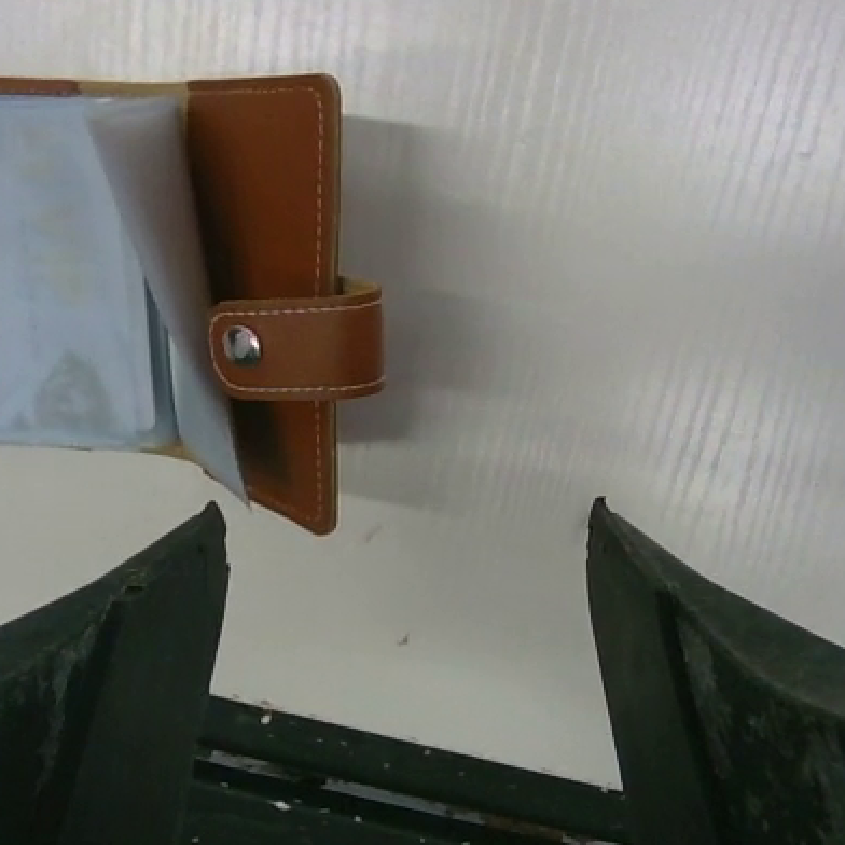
If the wrist camera were remounted upside down, on which side of the wallet at <167, 268> would the gripper show up in its photos, right or left?
A) right
B) left
B)
Does the right half of the photo contain more or less of the wallet at <167, 268> than the left half?
A) less
B) more
A)
